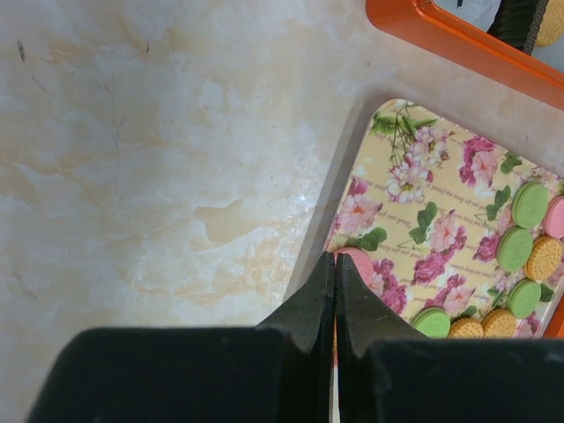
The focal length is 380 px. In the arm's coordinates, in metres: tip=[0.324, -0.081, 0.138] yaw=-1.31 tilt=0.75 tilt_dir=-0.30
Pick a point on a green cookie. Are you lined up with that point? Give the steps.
Green cookie: pixel (530, 197)
Going straight down, the gripper lands at: (254, 198)
Offset right in the picture ≈ 0.263 m
Offset up in the picture ≈ -0.020 m
Picture right, in the arm's axes = (cos(yaw), sin(yaw)) = (cos(-1.31), sin(-1.31)) = (0.258, -0.966)
Picture up, in the arm's axes = (-sin(yaw), cos(yaw)) = (0.966, 0.258)
Move = offset right * picture right + offset up * picture up = 0.263 * (0.258, -0.966) + (-0.020) * (0.966, 0.258) = (0.049, -0.259) m
Target = tip + move = (0.324, -0.081) + (0.049, -0.259) = (0.373, -0.340) m
Distance to move = sqrt(0.049^2 + (-0.259)^2) = 0.264 m
Lined up (within 0.02 m)? 0.264 >= 0.02, so no
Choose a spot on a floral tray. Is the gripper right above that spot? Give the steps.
Floral tray: pixel (424, 211)
Going straight down, the gripper lands at: (254, 198)
Offset right in the picture ≈ 0.140 m
Offset up in the picture ≈ -0.022 m
Picture right, in the arm's axes = (cos(yaw), sin(yaw)) = (cos(-1.31), sin(-1.31)) = (0.258, -0.966)
Picture up, in the arm's axes = (-sin(yaw), cos(yaw)) = (0.966, 0.258)
Move = offset right * picture right + offset up * picture up = 0.140 * (0.258, -0.966) + (-0.022) * (0.966, 0.258) = (0.015, -0.141) m
Target = tip + move = (0.324, -0.081) + (0.015, -0.141) = (0.339, -0.222) m
Distance to move = sqrt(0.015^2 + (-0.141)^2) = 0.142 m
Lined up (within 0.02 m)? 0.142 >= 0.02, so no
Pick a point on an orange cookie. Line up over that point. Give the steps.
Orange cookie: pixel (543, 262)
Going straight down, the gripper lands at: (254, 198)
Offset right in the picture ≈ 0.294 m
Offset up in the picture ≈ -0.091 m
Picture right, in the arm's axes = (cos(yaw), sin(yaw)) = (cos(-1.31), sin(-1.31)) = (0.258, -0.966)
Picture up, in the arm's axes = (-sin(yaw), cos(yaw)) = (0.966, 0.258)
Move = offset right * picture right + offset up * picture up = 0.294 * (0.258, -0.966) + (-0.091) * (0.966, 0.258) = (-0.012, -0.307) m
Target = tip + move = (0.324, -0.081) + (-0.012, -0.307) = (0.312, -0.388) m
Distance to move = sqrt((-0.012)^2 + (-0.307)^2) = 0.307 m
Lined up already (within 0.02 m)? 0.307 >= 0.02, so no
